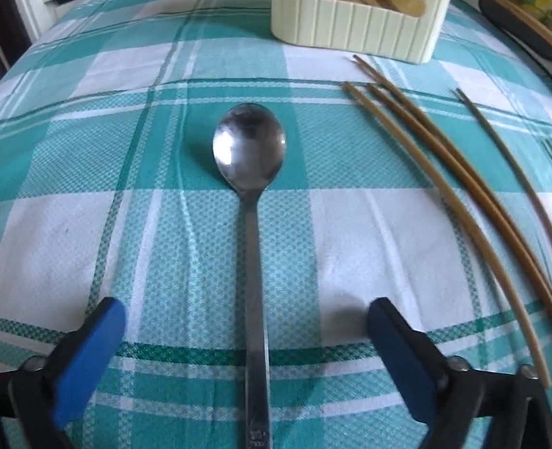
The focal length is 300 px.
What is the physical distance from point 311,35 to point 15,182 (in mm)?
257

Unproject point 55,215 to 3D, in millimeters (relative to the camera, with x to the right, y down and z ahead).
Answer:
(-118, -4, 128)

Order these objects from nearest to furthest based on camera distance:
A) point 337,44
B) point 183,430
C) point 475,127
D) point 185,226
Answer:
point 183,430 → point 185,226 → point 475,127 → point 337,44

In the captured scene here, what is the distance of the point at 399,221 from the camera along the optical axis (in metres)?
0.140

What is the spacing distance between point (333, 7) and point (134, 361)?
271mm

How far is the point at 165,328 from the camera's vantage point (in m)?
0.108

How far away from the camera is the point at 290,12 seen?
0.201 metres

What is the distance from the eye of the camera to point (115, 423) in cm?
8.4

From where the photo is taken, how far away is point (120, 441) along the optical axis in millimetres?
80

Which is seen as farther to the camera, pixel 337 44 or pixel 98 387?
pixel 337 44

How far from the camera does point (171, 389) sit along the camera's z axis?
0.312 ft

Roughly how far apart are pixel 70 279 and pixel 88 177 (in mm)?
62

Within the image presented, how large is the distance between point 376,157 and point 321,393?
12.5 centimetres

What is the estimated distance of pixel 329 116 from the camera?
17.8 cm

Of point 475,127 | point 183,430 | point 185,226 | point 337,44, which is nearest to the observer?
point 183,430

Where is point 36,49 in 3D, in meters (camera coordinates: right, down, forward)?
(-0.317, -0.239, 0.247)

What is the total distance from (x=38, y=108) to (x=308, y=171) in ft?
0.751

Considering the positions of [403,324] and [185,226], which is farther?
[185,226]

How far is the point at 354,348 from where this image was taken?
0.109 m

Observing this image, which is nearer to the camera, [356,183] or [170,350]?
[170,350]

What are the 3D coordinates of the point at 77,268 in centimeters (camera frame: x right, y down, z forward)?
(-9.2, 2.1, 11.5)

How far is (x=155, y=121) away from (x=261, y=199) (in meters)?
0.089

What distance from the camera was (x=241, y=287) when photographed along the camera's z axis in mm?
119
